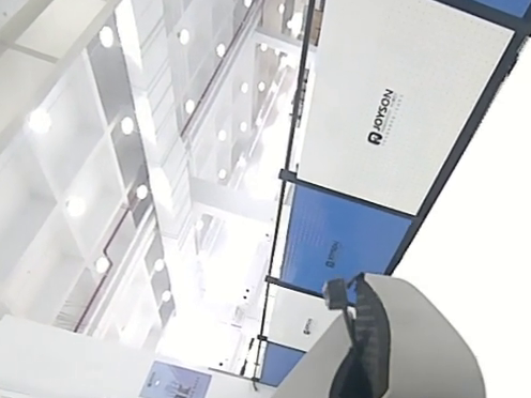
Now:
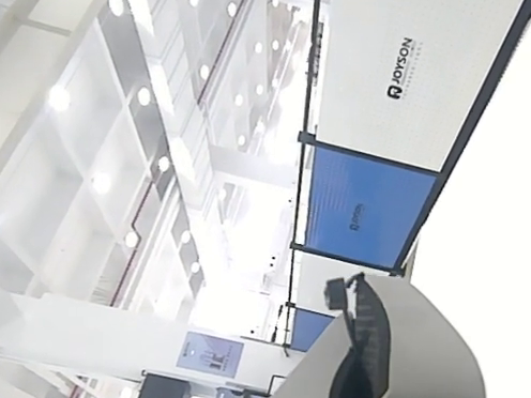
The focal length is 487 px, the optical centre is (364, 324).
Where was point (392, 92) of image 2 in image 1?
[372, 138]
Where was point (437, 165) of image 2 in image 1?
[413, 208]
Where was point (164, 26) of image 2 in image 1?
[153, 60]
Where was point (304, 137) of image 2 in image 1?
[285, 174]
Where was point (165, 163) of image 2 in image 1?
[143, 191]
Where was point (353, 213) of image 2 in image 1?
[330, 250]
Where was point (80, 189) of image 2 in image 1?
[53, 212]
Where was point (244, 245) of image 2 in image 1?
[218, 276]
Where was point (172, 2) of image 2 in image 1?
[163, 39]
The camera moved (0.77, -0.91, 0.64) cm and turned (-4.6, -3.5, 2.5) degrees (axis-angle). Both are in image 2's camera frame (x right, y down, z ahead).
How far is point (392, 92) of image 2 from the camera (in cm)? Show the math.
In image 1: (372, 138)
Lens distortion: small
Corrected for the turn = (372, 138) rotated by (4.6, 3.5, -2.5) degrees = (393, 90)
Shift in y = 90 - 92 = -2 px, too small to triangulate
Depth by eye: about 275.6 cm
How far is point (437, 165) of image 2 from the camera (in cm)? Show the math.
In image 1: (413, 208)
Lens distortion: small
Corrected for the turn = (413, 208) rotated by (4.6, 3.5, -2.5) degrees = (439, 162)
Shift in y = 162 - 165 = -3 px, too small to triangulate
Depth by eye: about 317.2 cm
